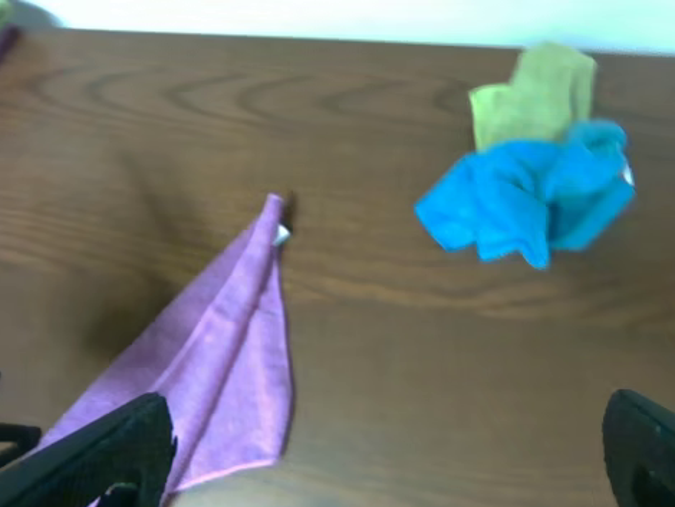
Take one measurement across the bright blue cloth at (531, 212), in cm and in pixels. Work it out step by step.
Actual size ≈ 12.8 cm
Opposite edges: (512, 140), (546, 267)
Size in pixels = √((546 − 512)² + (267 − 140)²) = 131 px
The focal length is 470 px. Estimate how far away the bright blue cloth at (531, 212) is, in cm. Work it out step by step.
Depth = focal length × actual size / size in pixels = 470 × 12.8 / 131 = 45.9 cm
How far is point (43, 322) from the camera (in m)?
0.476
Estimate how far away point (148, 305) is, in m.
0.477
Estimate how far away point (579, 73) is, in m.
0.487
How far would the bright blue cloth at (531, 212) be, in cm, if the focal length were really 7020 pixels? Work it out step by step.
Depth = focal length × actual size / size in pixels = 7020 × 12.8 / 131 = 685.9 cm
